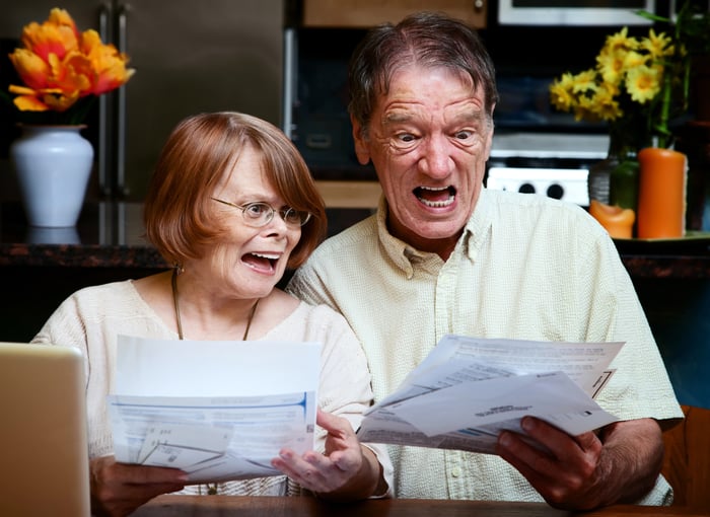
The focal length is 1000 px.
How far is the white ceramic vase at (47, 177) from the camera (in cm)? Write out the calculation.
Edges: (52, 126), (52, 227)
Physical size ≈ 22.4 cm
Apparent size = 227 − 126 = 101 px
Distance = focal length × physical size ÷ apparent size = 1000 × 22.4 ÷ 101 = 221.8 cm
